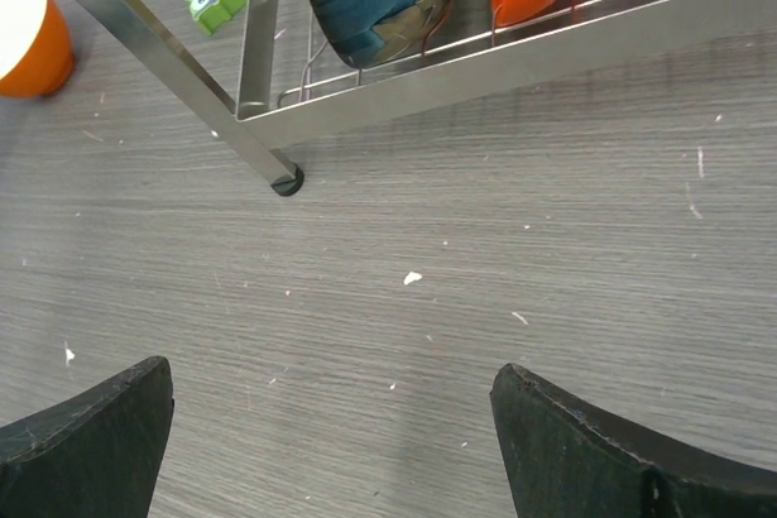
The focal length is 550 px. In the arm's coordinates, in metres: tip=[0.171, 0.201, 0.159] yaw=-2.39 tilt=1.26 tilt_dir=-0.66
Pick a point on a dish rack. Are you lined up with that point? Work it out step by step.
Dish rack: pixel (588, 34)
Spot straight below the gripper: (469, 437)
Offset right in the image ≈ 0.084 m
Offset up in the image ≈ 0.154 m
Image right, in the arm's axes = (cos(yaw), sin(yaw)) = (cos(-2.39), sin(-2.39)) = (-0.731, -0.683)
Image up, in the arm's axes = (-sin(yaw), cos(yaw)) = (0.683, -0.731)
Move = offset right × image right + offset up × image up = 0.084 × (-0.731, -0.683) + 0.154 × (0.683, -0.731) = (0.044, -0.170) m
Target = tip + move = (0.171, 0.201) + (0.044, -0.170) = (0.215, 0.031) m
Length of the move = √(0.044² + (-0.170)²) = 0.176 m
Lined up (within 0.02 m)? 0.176 ≥ 0.02, so no
